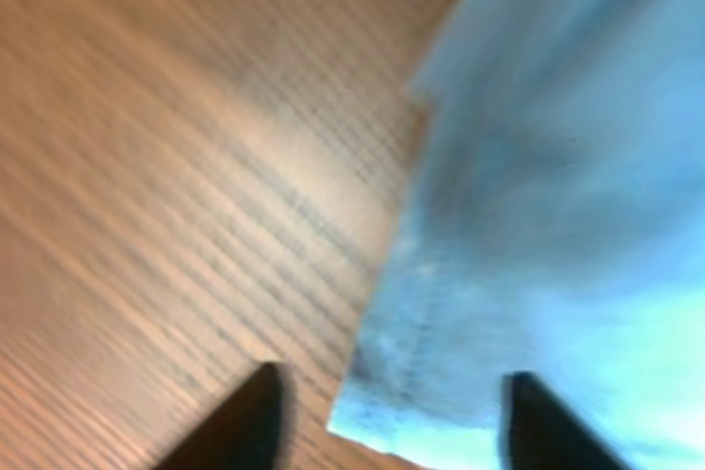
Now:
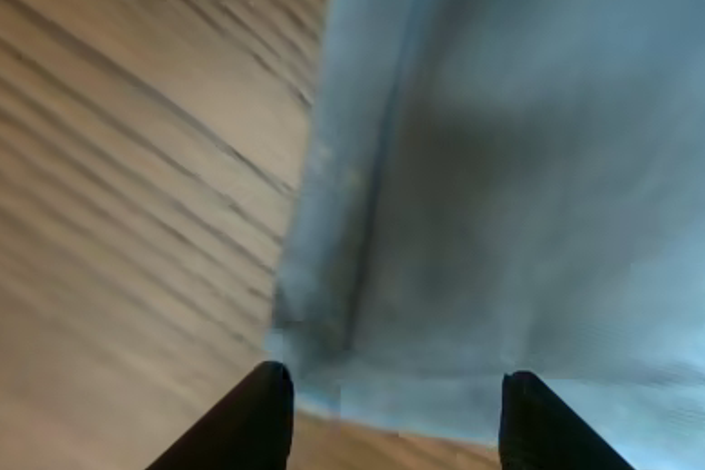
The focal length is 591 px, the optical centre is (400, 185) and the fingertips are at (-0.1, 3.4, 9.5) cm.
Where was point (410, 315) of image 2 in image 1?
[459, 378]
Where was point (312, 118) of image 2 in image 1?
[396, 222]
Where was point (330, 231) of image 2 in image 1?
[403, 306]
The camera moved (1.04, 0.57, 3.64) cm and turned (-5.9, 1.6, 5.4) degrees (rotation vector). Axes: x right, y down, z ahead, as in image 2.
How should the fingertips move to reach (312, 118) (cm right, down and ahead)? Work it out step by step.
Same point in image 1: (396, 222)
Lens distortion: small
Without the rotation = (396, 222) rotated by (5.9, -1.6, -5.4) degrees = (380, 162)
Parallax in x = 380 − 312 = 68 px
Pixels from centre = 380 − 400 = -20 px
Depth = (focal length × move right − pixels from centre × move ahead) ÷ parallax = (591 × 1.04 − (-20) × 3.64) ÷ 68 = (614.64 − (-72.8)) ÷ 68 = 687.44 ÷ 68 = 10.1 cm
Right of the camera = (x − centre x) × depth ÷ focal length = (312 − 400) × 10.1 ÷ 591 = -1.5 cm
Down from the camera = (y − centre y) × depth ÷ focal length = (118 − 185) × 10.1 ÷ 591 = -1.1 cm
Offset = (right, down, depth) − fingertips = (-1.5, -1.1, 10.1) − (-0.1, 3.4, 9.5) = (-1.4, -4.5, 0.6) cm
If I closed now, would that point be between the fingertips? no
